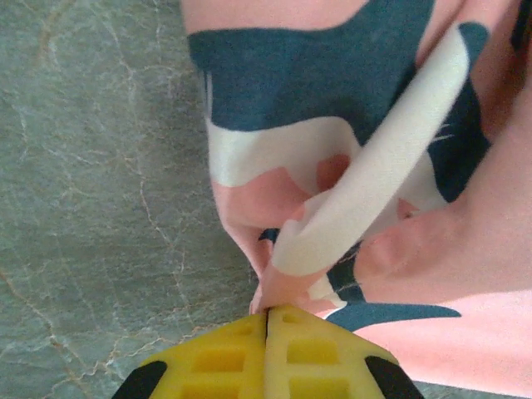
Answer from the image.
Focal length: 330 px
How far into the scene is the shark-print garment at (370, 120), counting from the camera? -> 8.3 cm
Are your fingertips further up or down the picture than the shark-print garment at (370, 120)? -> down
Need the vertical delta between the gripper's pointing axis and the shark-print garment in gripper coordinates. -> up: 5.4 cm
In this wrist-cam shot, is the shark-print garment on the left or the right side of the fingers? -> right
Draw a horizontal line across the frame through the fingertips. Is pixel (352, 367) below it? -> yes
